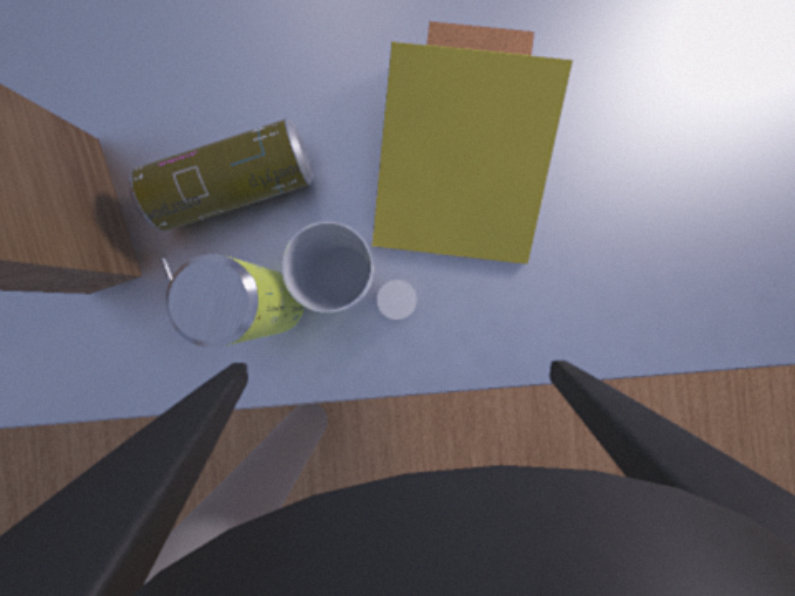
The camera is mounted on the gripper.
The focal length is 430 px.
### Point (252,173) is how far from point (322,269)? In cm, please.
about 9.3 centimetres

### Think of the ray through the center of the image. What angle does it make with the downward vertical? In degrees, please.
about 1°

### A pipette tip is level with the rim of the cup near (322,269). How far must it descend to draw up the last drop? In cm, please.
about 7.9 centimetres

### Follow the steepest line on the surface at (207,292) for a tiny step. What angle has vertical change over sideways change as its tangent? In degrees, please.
about 0°

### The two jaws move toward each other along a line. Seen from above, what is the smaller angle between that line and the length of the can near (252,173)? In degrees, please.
about 17°

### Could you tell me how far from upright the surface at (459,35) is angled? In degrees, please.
about 90°

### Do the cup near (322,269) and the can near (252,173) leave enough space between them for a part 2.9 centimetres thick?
yes

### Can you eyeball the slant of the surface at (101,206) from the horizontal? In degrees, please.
about 90°

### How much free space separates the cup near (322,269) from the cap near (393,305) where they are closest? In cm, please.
about 0.8 centimetres

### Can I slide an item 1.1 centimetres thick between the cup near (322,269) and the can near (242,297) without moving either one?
no

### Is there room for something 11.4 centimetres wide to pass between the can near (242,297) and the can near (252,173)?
no

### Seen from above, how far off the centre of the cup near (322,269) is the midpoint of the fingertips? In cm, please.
about 6.6 centimetres

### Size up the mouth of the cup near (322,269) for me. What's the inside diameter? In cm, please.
about 5.8 centimetres

